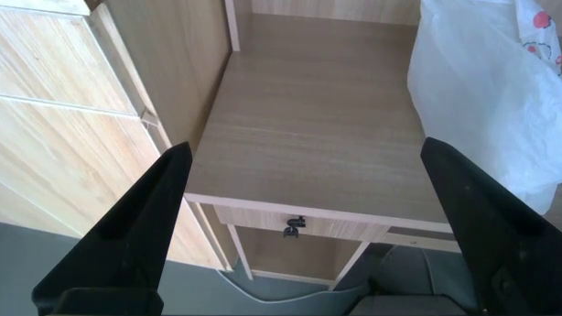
I want the depth gap: how far behind the spot at pixel <186, 56> is the spot at pixel <350, 55>?
=> Approx. 6.7 inches.
I want the depth gap: how far behind the desk located at <314, 129> is the spot at pixel <368, 250>?
=> Approx. 23.0 inches.
I want the depth gap: how far behind the spot at pixel <524, 87> is the spot at pixel <79, 179>?
=> Approx. 9.5 inches.
